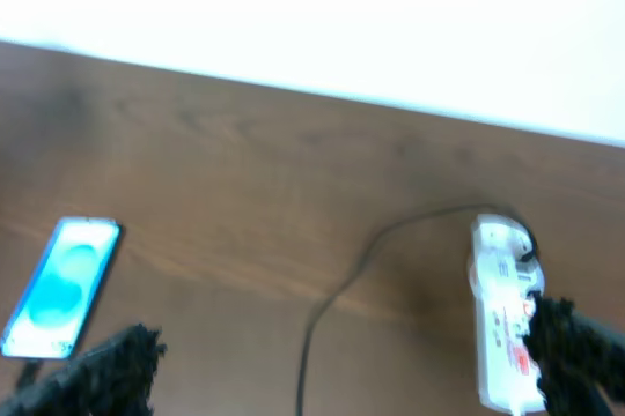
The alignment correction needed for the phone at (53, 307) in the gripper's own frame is 29.3 centimetres left and 19.3 centimetres down.
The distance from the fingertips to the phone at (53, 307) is 42.7 centimetres.
